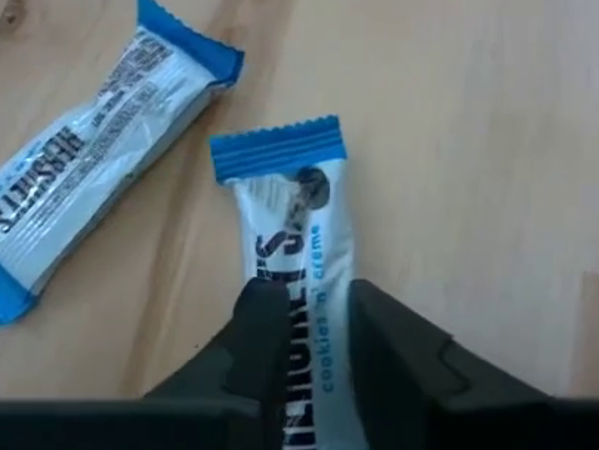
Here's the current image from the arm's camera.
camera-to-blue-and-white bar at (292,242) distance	3.9 inches.
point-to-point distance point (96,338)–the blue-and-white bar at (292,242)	2.1 inches.
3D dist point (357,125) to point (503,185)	1.5 inches.
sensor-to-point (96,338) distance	4.4 inches.
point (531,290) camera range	4.4 inches.
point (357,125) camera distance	4.8 inches.
